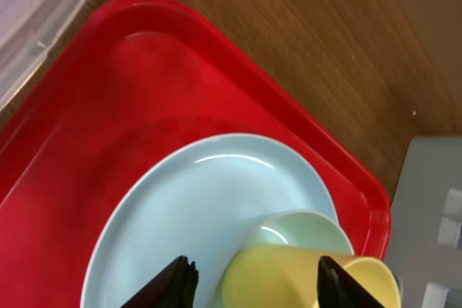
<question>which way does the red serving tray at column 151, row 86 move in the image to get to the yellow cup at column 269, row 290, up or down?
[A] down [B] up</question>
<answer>[A]</answer>
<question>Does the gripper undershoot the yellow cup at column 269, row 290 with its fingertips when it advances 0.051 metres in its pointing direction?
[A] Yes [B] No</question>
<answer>[B]</answer>
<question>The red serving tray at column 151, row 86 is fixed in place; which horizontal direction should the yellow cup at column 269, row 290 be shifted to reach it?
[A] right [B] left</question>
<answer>[B]</answer>
